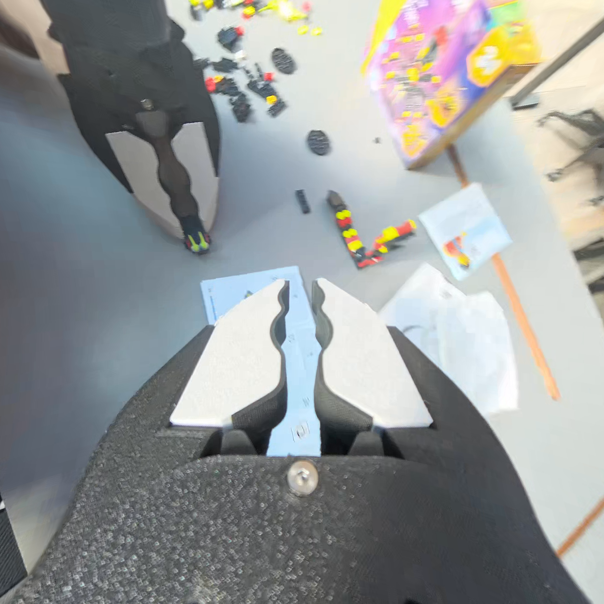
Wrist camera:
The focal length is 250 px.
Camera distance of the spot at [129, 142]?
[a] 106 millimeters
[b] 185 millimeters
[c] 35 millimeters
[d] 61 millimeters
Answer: b
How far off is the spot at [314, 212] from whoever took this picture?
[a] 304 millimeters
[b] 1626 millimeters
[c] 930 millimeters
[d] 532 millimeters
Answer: a
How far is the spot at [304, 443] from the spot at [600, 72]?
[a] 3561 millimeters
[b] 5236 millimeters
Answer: a
